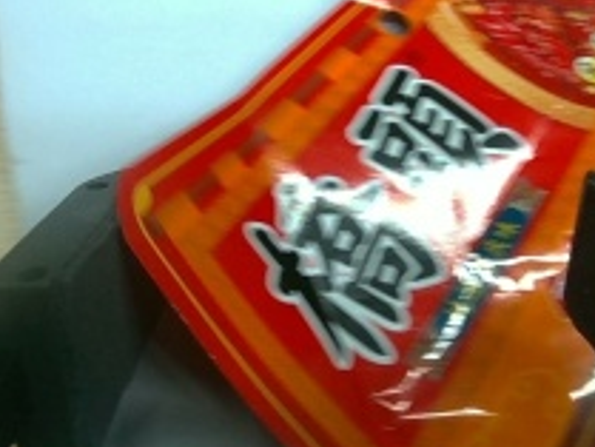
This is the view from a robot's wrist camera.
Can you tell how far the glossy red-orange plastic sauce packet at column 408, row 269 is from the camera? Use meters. 0.111
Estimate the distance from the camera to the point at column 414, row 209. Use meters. 0.118
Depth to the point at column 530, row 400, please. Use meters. 0.102
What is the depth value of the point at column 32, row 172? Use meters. 0.111
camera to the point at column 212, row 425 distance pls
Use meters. 0.101
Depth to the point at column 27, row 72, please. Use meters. 0.120
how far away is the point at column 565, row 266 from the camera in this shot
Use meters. 0.116
